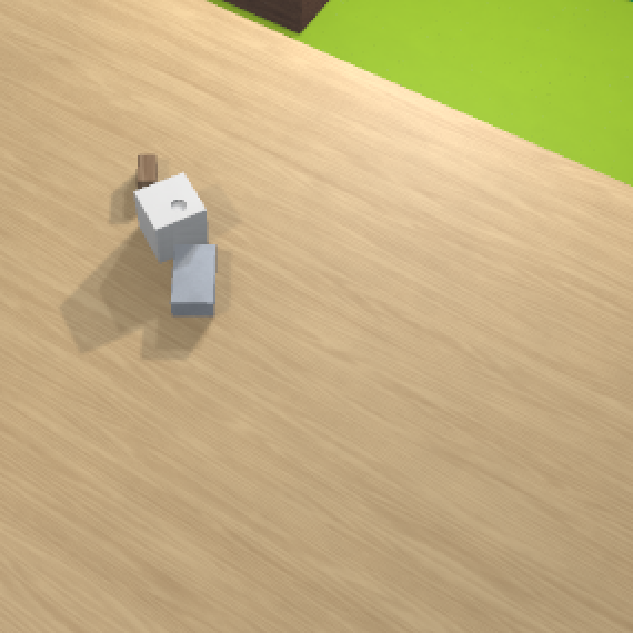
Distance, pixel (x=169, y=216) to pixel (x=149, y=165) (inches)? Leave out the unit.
5
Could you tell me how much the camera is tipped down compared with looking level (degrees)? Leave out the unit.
59
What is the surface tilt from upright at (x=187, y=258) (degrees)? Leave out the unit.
90
